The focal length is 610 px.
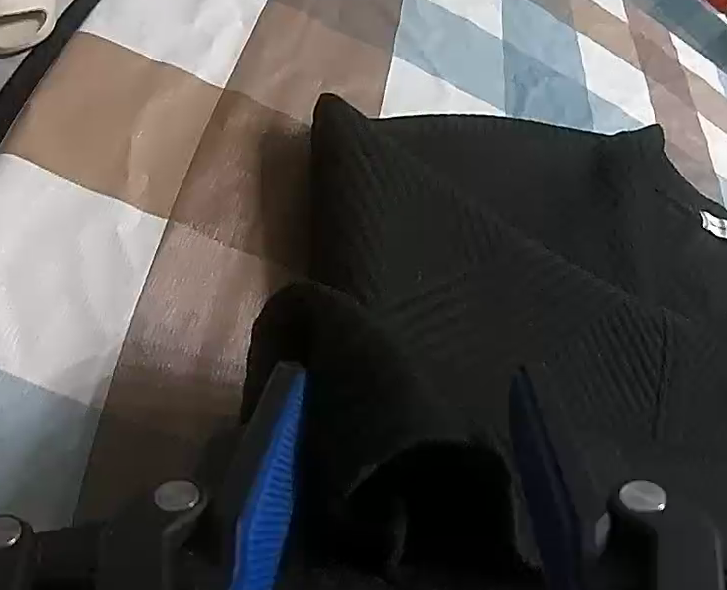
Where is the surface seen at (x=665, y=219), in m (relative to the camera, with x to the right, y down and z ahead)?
(0.186, -0.044, 0.345)

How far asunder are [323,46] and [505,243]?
5.54 inches

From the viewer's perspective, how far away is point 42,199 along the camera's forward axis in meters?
0.196

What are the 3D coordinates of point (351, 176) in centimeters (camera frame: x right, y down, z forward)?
(-0.5, -4.5, 23.2)

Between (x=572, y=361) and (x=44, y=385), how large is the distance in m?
0.194

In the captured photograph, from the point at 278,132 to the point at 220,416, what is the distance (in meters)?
0.128

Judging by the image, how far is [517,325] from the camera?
22.7cm

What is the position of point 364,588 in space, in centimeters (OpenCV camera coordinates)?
(-0.1, 8.4, 16.0)

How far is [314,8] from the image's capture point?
30.4 cm

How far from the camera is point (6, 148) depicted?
0.200m

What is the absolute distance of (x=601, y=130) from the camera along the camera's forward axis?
0.375 m

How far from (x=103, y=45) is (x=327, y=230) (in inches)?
5.20

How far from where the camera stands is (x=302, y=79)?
27.8 cm

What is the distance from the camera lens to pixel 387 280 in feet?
0.683

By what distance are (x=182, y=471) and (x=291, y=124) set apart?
6.18 inches

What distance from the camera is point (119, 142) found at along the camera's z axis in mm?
221

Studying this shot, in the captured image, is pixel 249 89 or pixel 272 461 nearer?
pixel 272 461

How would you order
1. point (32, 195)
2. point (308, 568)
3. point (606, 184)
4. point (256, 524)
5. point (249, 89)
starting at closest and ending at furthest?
1. point (256, 524)
2. point (308, 568)
3. point (32, 195)
4. point (249, 89)
5. point (606, 184)

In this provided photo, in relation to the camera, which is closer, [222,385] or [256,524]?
[256,524]

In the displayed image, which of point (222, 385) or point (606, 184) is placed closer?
point (222, 385)

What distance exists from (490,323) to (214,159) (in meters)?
0.126

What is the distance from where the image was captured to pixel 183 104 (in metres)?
0.242

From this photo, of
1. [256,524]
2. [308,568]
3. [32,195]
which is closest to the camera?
[256,524]
